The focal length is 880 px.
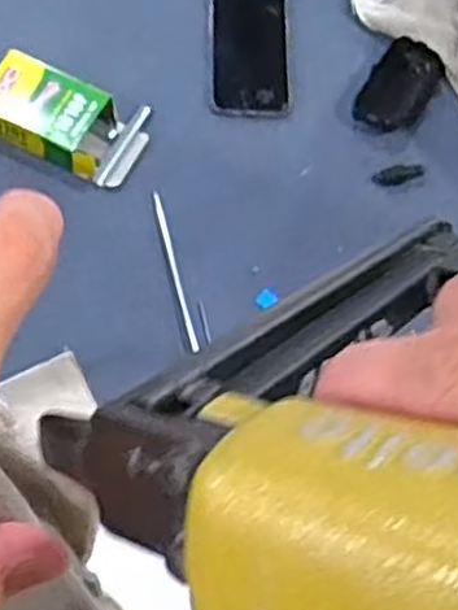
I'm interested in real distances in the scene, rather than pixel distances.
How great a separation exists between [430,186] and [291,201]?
138 millimetres

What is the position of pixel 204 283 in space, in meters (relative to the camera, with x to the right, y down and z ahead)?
(-0.023, -0.019, 0.794)

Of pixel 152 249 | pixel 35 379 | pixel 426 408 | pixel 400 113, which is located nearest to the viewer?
pixel 426 408

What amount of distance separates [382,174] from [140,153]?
234 mm

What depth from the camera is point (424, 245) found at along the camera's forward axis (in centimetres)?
30.0

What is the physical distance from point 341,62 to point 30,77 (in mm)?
314

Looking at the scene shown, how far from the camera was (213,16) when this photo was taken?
0.920 metres

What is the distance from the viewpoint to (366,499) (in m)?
0.137

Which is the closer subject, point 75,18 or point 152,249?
point 152,249

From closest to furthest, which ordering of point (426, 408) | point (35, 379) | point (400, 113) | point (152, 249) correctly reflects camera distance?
1. point (426, 408)
2. point (35, 379)
3. point (152, 249)
4. point (400, 113)

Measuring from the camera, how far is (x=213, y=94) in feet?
2.907

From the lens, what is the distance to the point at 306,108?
88.9 centimetres

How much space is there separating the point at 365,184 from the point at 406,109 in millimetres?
91

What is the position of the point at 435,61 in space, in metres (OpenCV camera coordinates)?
(0.205, -0.244, 0.923)

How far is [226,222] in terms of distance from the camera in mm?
827

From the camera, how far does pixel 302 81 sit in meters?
0.902

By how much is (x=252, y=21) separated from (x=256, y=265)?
27.8 centimetres

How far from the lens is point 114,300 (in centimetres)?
77.1

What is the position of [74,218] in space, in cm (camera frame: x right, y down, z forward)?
(-14.3, -8.0, 80.8)

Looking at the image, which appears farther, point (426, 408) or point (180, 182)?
point (180, 182)

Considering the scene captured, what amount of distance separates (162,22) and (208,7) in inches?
2.00

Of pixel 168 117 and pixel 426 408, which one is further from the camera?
pixel 168 117

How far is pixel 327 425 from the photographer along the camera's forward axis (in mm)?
151
